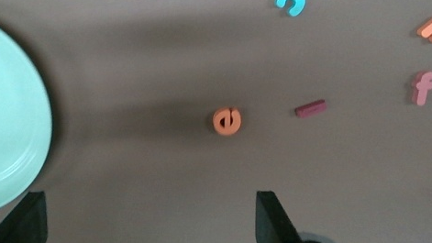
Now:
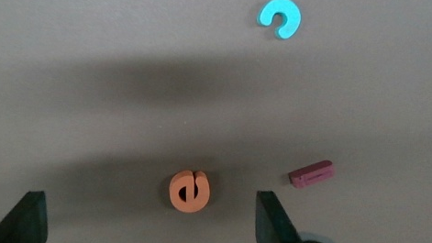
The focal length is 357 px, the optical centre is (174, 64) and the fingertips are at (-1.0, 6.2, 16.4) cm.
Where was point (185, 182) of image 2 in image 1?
[224, 114]
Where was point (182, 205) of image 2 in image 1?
[221, 130]
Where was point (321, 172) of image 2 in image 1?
[317, 107]
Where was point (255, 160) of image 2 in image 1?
[271, 99]
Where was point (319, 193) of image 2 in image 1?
[316, 122]
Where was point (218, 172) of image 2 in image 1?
[246, 108]
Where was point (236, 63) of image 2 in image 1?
[258, 33]
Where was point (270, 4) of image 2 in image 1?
out of view
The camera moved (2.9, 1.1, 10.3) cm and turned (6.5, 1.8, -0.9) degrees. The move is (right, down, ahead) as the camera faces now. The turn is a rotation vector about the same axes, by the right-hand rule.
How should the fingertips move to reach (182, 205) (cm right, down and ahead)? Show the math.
Same point in image 1: (221, 130)
Lens distortion: small
With the camera's turn undone = (221, 130) rotated by (-6.5, -1.8, 0.9) degrees = (209, 173)
Parallax in y = 173 - 205 = -32 px
Pixels from centre = 173 - 64 = 109 px
Depth = (focal length * move down - pixels from centre * move ahead) / parallax = (357 * 1.1 - 109 * 10.3) / (-32) = (392.7 - 1122.7) / (-32) = -730 / (-32) = 22.8 cm
Right of the camera = (x - centre x) * depth / focal length = (182 - 174) * 22.8 / 357 = 0.5 cm
Down from the camera = (y - centre y) * depth / focal length = (205 - 64) * 22.8 / 357 = 9.0 cm
Offset = (right, down, depth) - fingertips = (0.5, 9.0, 22.8) - (-1.0, 6.2, 16.4) = (1.5, 2.8, 6.4) cm
Is that point where the fingertips would close? no
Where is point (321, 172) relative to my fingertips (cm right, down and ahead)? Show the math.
Same point in image 1: (317, 107)
Lens distortion: small
With the camera's turn undone = (317, 107) rotated by (-6.5, -1.8, 0.9) degrees = (306, 150)
Parallax in y = 150 - 172 = -22 px
Pixels from centre = 150 - 64 = 86 px
Depth = (focal length * move down - pixels from centre * move ahead) / parallax = (357 * 1.1 - 86 * 10.3) / (-22) = (392.7 - 885.8) / (-22) = -493.1 / (-22) = 22.4 cm
Right of the camera = (x - centre x) * depth / focal length = (321 - 174) * 22.4 / 357 = 9.2 cm
Down from the camera = (y - centre y) * depth / focal length = (172 - 64) * 22.4 / 357 = 6.8 cm
Offset = (right, down, depth) - fingertips = (9.2, 6.8, 22.4) - (-1.0, 6.2, 16.4) = (10.2, 0.6, 6.0) cm
Is that point where the fingertips would close? no
